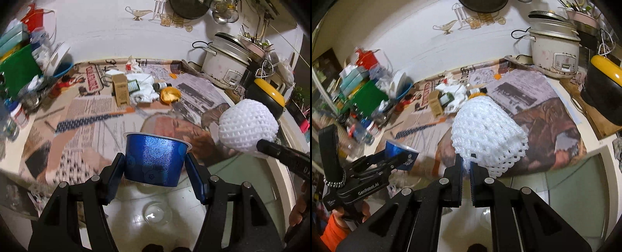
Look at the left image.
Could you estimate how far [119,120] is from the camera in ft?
0.986

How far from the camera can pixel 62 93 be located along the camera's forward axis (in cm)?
34.2

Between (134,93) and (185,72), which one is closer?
(134,93)

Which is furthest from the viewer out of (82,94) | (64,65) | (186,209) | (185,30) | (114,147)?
(185,30)

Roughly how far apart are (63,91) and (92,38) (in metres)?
0.297

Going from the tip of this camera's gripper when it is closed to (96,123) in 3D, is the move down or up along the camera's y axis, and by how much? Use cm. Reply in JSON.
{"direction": "up", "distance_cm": 3.8}

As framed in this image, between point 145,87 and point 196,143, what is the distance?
23.5cm

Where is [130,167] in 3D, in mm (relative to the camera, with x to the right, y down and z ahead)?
(-21, 37, 99)

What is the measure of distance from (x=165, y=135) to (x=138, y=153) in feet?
0.645

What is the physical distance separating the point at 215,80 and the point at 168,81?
0.870 ft

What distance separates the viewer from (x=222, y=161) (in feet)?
0.879

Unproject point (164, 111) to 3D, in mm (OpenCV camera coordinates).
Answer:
(28, -40, 352)

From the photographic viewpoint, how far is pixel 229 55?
0.409 m

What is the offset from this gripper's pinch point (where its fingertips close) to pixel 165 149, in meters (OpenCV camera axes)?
(0.009, -0.014, -0.034)

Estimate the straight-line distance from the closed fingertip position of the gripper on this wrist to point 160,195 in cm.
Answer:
12.0

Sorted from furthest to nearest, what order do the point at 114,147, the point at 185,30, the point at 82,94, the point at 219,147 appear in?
the point at 185,30 > the point at 82,94 > the point at 219,147 > the point at 114,147

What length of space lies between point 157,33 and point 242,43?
0.426 m

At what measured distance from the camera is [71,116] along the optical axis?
281 mm

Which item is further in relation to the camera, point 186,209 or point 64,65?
point 64,65

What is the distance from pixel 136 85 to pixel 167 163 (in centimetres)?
30.4

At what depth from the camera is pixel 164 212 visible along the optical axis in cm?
17.8

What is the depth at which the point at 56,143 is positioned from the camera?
8.63 inches

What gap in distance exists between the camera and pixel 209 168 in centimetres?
25.0

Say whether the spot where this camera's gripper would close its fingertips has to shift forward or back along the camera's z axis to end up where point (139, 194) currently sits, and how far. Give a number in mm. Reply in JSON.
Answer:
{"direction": "forward", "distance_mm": 64}

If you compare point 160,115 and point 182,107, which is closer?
point 160,115

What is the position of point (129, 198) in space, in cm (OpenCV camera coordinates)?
(-4.8, 13.4, 18.7)

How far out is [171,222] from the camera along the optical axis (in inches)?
6.45
